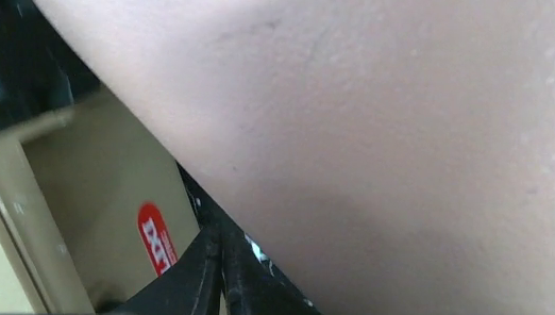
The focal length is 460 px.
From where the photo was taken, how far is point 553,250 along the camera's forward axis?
88mm

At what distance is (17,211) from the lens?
14.3 cm

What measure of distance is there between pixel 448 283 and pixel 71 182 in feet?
0.517

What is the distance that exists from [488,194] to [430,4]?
0.117 feet

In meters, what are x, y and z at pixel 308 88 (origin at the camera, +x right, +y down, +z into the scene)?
(0.006, -0.013, 0.091)

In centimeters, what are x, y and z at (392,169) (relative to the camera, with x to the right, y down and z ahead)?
(2.2, 0.3, 9.2)

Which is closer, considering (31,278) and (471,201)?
(471,201)

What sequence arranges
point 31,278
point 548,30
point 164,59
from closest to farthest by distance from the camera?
point 548,30, point 164,59, point 31,278

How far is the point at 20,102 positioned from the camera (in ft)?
0.502

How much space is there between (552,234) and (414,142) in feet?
0.096

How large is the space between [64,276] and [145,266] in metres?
0.087

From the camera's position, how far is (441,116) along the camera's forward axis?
0.086 meters

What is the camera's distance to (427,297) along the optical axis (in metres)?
0.100

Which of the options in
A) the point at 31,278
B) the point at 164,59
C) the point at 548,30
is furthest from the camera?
the point at 31,278

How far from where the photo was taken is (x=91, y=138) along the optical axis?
0.213 metres

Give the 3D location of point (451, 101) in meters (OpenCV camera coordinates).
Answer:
(0.030, -0.010, 0.084)

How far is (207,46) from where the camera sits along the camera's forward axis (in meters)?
0.093

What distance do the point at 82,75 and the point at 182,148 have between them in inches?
4.20

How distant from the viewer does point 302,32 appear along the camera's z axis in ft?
0.286

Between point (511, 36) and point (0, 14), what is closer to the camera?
point (511, 36)

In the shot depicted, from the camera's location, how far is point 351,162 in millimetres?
94

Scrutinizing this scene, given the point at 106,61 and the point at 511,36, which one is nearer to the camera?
the point at 511,36

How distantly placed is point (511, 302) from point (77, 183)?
170mm
